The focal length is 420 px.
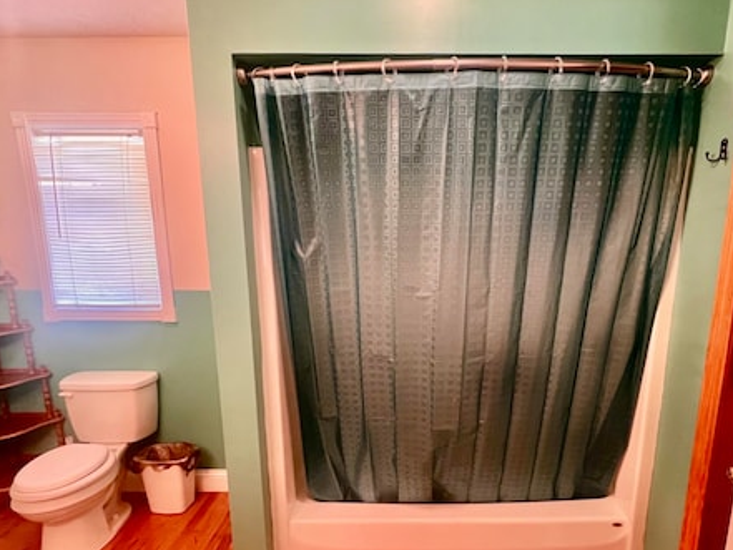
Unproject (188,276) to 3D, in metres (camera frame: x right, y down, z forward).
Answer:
(-0.92, 0.03, 2.33)

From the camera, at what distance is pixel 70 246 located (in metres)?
2.37

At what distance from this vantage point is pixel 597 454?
1504 mm

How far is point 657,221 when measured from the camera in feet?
4.44

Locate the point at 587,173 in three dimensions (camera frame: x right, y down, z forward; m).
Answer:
(0.73, -0.33, 1.34)

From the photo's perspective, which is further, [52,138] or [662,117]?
[52,138]

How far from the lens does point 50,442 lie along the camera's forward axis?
2.41 m

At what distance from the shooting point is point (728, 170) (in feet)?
3.85

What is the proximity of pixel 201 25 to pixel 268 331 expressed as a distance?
94cm

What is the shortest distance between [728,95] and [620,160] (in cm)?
32

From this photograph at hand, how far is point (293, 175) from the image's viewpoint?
146cm

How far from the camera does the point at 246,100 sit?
1.46m

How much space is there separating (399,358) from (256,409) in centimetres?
53

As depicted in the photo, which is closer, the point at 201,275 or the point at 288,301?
the point at 288,301

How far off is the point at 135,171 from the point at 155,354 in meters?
0.95

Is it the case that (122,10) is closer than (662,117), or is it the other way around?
(662,117)

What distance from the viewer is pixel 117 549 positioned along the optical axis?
78.5 inches

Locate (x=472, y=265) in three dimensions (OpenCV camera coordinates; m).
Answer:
(0.37, -0.03, 1.41)

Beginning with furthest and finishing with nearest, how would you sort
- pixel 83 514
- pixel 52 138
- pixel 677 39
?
pixel 52 138, pixel 83 514, pixel 677 39

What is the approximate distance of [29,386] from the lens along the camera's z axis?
7.87 ft

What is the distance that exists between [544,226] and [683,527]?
1.11 m

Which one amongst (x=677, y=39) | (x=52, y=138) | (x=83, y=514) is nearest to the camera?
(x=677, y=39)

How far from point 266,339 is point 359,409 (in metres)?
0.43
